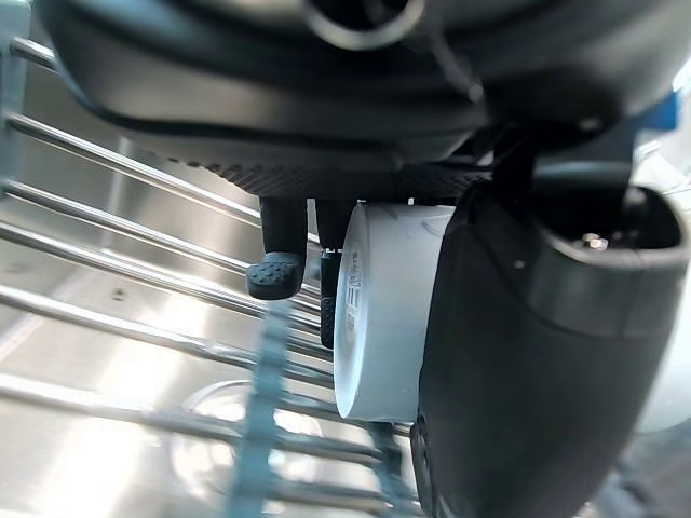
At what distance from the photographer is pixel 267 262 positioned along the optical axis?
0.438ft

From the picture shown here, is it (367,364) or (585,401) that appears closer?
(585,401)

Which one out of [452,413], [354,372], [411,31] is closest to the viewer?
[411,31]

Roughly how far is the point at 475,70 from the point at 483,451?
59 millimetres

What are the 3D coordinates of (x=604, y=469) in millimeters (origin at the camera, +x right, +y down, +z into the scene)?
(39, 31, 51)

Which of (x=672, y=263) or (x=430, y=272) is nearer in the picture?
(x=672, y=263)

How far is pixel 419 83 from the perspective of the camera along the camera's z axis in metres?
0.041

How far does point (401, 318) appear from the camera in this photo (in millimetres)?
78

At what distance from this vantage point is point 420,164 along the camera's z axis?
6.4 cm

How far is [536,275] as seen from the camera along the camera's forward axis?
0.043m

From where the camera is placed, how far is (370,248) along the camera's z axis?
0.081 m

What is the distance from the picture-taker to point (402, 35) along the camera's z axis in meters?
0.037

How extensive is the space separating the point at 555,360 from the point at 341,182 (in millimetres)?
57

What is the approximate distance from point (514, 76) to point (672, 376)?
10.2 centimetres

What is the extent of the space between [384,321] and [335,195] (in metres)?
0.036

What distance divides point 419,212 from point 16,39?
0.662ft

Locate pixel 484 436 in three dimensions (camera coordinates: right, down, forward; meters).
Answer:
(0.021, 0.028, 0.056)

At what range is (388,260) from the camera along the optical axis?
3.12 inches

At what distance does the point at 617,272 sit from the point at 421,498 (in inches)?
2.85

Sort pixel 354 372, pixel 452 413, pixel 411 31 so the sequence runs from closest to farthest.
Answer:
1. pixel 411 31
2. pixel 452 413
3. pixel 354 372

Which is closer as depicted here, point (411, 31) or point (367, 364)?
point (411, 31)

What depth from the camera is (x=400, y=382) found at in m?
0.081

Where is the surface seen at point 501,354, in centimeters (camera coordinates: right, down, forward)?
(2.2, 1.2, 5.0)
